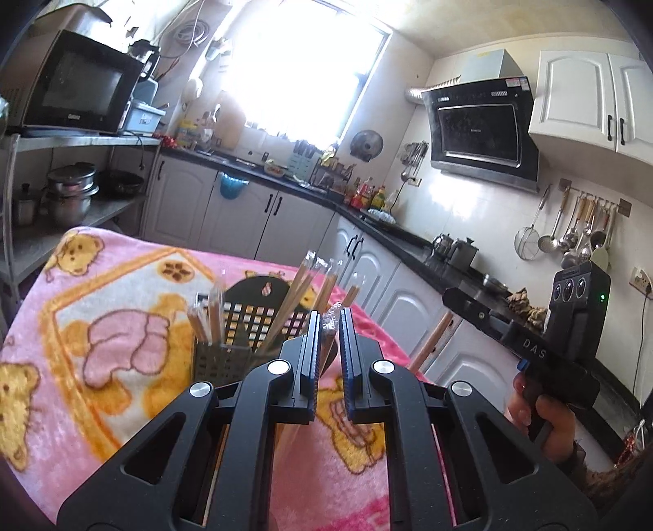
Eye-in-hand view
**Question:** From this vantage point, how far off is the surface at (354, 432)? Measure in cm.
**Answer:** 30 centimetres

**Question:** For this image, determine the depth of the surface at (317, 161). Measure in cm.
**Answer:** 203 centimetres

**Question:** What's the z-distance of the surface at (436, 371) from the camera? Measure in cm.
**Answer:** 67 centimetres

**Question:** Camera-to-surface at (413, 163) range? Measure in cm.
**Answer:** 191 centimetres

